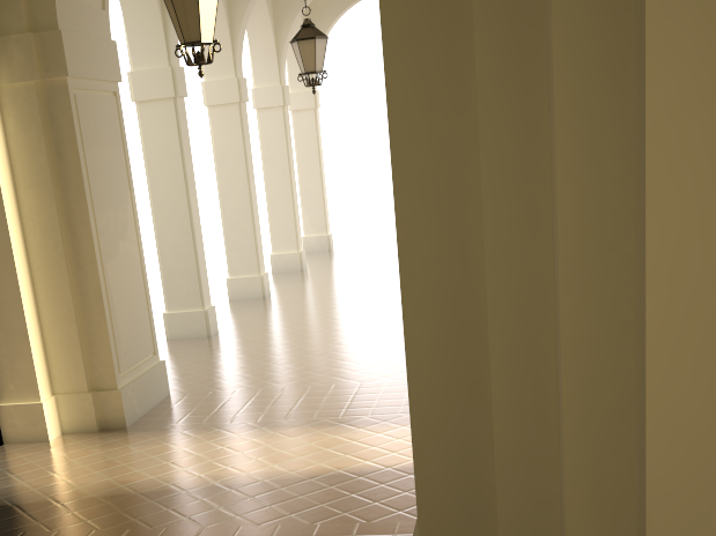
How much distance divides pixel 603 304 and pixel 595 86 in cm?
73

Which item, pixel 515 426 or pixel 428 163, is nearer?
pixel 515 426

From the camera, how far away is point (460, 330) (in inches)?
218

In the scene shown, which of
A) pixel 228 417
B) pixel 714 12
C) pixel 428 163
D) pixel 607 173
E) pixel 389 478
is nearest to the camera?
pixel 714 12

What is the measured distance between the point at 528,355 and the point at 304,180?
2282 centimetres

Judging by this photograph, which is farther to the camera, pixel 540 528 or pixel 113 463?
pixel 113 463

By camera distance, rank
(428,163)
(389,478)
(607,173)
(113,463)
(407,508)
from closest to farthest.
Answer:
(607,173)
(428,163)
(407,508)
(389,478)
(113,463)

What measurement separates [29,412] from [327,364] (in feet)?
13.2

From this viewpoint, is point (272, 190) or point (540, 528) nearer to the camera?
point (540, 528)

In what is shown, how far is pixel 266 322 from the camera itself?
16.7 metres

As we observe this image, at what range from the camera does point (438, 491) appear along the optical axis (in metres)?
5.68

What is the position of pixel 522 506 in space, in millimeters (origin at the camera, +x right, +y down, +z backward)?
(761, 1087, -4593)

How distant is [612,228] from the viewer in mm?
3644

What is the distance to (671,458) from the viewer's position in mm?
3365

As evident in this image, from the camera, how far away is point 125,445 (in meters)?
10.0

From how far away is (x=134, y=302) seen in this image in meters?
11.5

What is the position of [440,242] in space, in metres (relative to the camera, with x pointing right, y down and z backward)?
(0.43, -0.13, -5.50)

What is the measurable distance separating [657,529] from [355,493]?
475 cm

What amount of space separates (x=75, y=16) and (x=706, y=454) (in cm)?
892

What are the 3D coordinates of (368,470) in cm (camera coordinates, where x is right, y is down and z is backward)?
(10, 171, -850)

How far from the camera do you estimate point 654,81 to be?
324cm

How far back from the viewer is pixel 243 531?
730 centimetres

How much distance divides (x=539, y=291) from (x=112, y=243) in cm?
739
